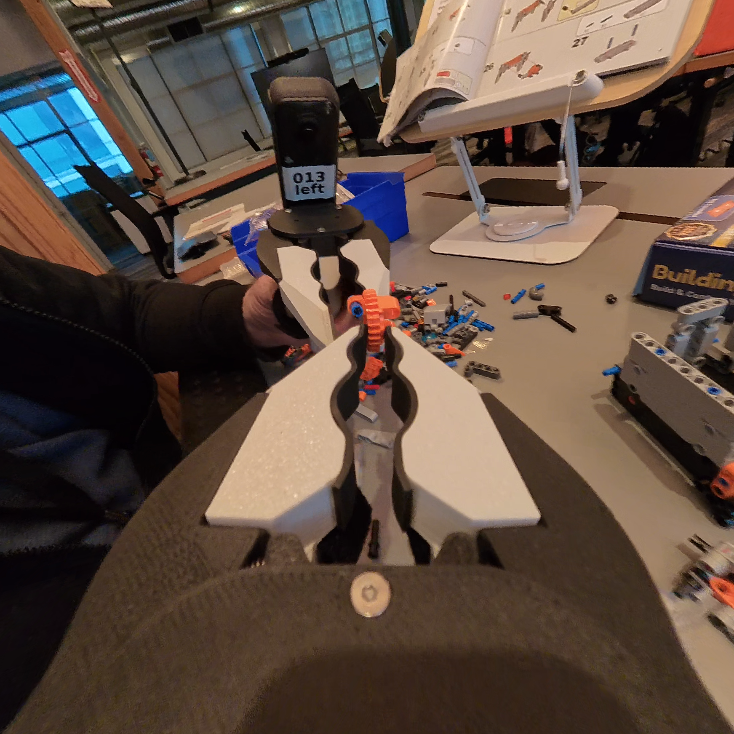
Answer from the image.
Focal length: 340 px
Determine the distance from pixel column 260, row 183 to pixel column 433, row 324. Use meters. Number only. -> 1.627
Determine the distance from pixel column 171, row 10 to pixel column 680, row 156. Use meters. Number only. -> 6.656
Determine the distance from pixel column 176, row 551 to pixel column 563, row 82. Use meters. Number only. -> 0.453
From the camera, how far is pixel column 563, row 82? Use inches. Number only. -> 12.3
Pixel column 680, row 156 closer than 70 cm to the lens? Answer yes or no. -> no
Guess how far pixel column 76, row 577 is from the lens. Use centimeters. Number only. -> 19.9
